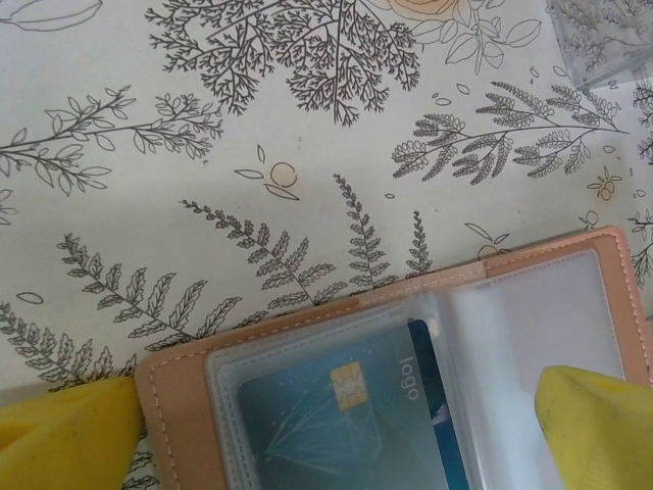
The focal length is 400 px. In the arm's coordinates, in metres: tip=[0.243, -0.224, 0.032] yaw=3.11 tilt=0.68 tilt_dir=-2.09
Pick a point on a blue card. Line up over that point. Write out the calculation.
Blue card: at (347, 419)
Spot straight below the gripper: (315, 378)
Gap right in the picture: about 0.009 m
Gap up in the picture: about -0.013 m
Picture right, in the arm's axes = (cos(yaw), sin(yaw)) = (cos(3.11), sin(3.11)) = (-1.000, 0.032)
Picture up, in the arm's axes = (-sin(yaw), cos(yaw)) = (-0.032, -1.000)
Move = gap right * picture right + gap up * picture up = 0.009 * (-1.000, 0.032) + (-0.013) * (-0.032, -1.000) = (-0.009, 0.013) m
Goal = tip + move = (0.243, -0.224) + (-0.009, 0.013) = (0.234, -0.211) m
Distance to move = sqrt((-0.009)^2 + 0.013^2) = 0.016 m
Already lined up (within 0.02 m)? 0.016 < 0.02, so yes
